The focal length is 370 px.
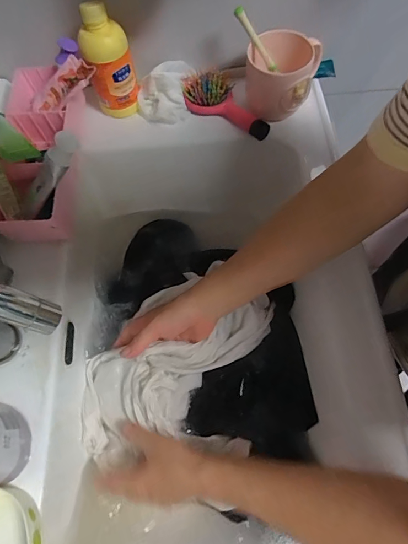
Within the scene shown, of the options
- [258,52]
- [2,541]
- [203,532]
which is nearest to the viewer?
[2,541]

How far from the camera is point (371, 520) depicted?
26.7 cm

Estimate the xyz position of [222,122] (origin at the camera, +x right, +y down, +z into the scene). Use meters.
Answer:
(0.027, -0.218, 0.538)

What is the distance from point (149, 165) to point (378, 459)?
0.475 metres

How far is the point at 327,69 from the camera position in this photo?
54.8 centimetres

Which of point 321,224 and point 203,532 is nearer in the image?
point 321,224

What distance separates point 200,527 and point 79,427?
18.7 centimetres

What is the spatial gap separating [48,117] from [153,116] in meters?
0.141

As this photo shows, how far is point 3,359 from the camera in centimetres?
42.7

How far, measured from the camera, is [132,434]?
1.402 feet

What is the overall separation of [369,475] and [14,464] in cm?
32.5

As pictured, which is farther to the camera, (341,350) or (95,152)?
(95,152)

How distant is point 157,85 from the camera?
20.48 inches

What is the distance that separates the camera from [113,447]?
464mm

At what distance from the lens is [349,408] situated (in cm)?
41.6

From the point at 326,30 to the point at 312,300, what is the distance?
378mm

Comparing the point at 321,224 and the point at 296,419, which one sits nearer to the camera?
the point at 321,224

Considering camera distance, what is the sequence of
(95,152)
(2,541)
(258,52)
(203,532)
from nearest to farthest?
(2,541), (203,532), (258,52), (95,152)

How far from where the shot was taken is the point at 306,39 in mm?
489

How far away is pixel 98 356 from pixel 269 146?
381mm

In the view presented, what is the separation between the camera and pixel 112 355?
497 millimetres

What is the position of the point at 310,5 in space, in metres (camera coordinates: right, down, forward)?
(0.141, -0.353, 0.484)

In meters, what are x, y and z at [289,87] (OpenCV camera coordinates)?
(0.110, -0.236, 0.470)
